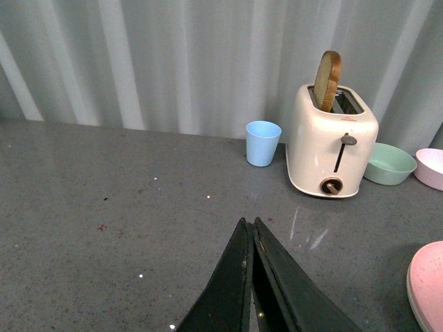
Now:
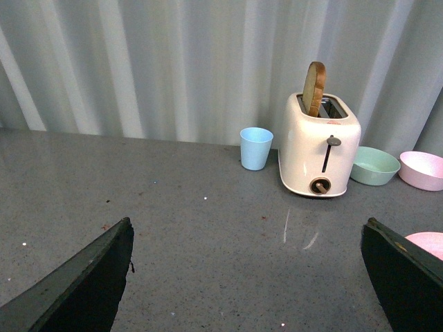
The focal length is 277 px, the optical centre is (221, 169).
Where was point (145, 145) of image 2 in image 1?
[145, 138]
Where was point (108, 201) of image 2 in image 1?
[106, 199]
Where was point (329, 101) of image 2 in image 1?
[343, 93]
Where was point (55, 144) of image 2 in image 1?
[52, 135]
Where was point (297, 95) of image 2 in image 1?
[309, 87]
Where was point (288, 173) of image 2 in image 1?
[297, 171]
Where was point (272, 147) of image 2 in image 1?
[280, 142]
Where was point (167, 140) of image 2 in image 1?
[169, 132]
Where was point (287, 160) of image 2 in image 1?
[296, 158]
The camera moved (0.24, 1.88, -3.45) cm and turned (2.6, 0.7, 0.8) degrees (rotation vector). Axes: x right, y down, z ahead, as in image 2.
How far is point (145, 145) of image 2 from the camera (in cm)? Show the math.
Same point in image 1: (145, 138)
Lens distortion: small
Without the rotation = (145, 138) rotated by (-2.6, -0.7, -0.8) degrees = (141, 152)
Shift in y = 152 - 145 = 7 px, too small to triangulate
Estimated depth ~ 76.8 cm
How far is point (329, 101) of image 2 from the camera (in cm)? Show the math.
Same point in image 1: (343, 93)
Lens distortion: small
Without the rotation = (343, 93) rotated by (-2.6, -0.7, -0.8) degrees = (337, 105)
Shift in x = 337 - 329 = 8 px, too small to triangulate
Estimated depth ~ 66.5 cm
